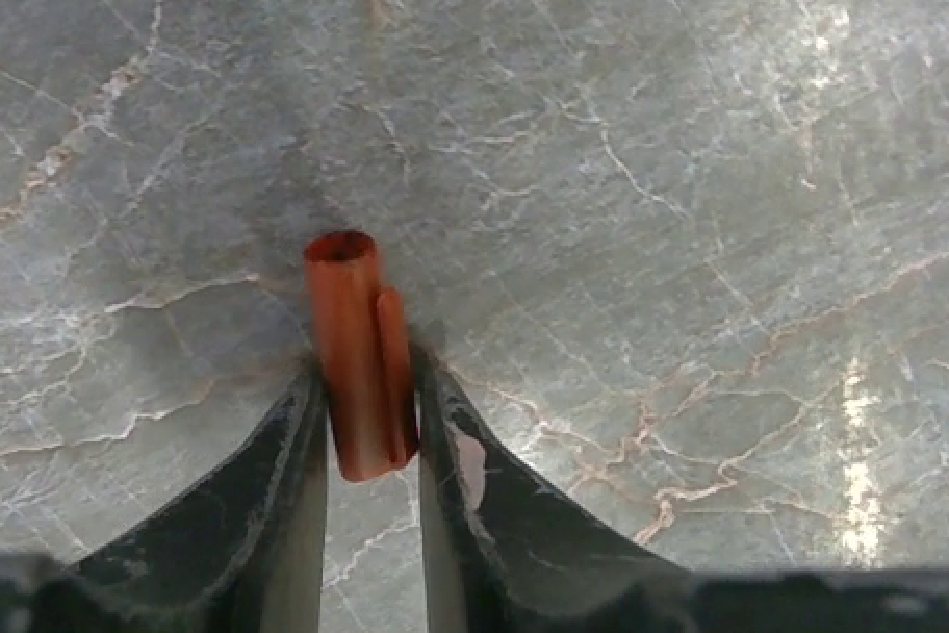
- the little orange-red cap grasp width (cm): 1.4
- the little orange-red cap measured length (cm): 3.9
